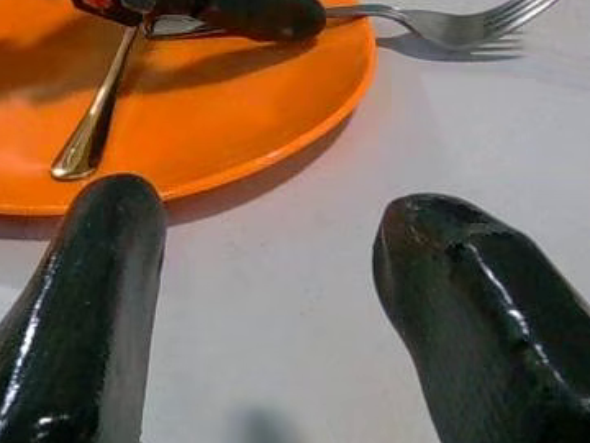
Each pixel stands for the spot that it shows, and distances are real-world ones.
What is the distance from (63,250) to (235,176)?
0.464 feet

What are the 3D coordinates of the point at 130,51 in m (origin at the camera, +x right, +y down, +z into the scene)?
(-0.074, -0.077, 0.289)

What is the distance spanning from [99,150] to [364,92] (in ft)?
0.33

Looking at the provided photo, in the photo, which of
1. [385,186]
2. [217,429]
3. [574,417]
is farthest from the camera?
[385,186]

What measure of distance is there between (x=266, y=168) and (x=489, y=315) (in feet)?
0.55

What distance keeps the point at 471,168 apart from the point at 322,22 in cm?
9.5

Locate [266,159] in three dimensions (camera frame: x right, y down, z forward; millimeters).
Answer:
(-10, -21, 218)

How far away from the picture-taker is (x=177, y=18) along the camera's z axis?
28.5 centimetres

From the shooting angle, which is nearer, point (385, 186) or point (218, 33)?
point (385, 186)

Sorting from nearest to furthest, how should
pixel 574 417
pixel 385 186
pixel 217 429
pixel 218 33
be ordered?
1. pixel 574 417
2. pixel 217 429
3. pixel 385 186
4. pixel 218 33

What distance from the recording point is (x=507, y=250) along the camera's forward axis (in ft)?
0.26

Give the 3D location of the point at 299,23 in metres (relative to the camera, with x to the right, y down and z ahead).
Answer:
(0.001, -0.083, 0.273)

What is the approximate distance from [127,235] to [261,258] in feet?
0.43

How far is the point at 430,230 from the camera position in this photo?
0.09 meters

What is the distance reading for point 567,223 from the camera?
20.6cm

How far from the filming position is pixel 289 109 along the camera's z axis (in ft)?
0.84

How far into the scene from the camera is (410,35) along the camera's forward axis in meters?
0.28

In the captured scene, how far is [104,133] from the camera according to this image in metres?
0.25

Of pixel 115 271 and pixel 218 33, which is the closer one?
pixel 115 271

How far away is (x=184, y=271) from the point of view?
0.672ft

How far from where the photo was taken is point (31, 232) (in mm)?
219

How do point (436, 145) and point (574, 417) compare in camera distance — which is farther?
point (436, 145)
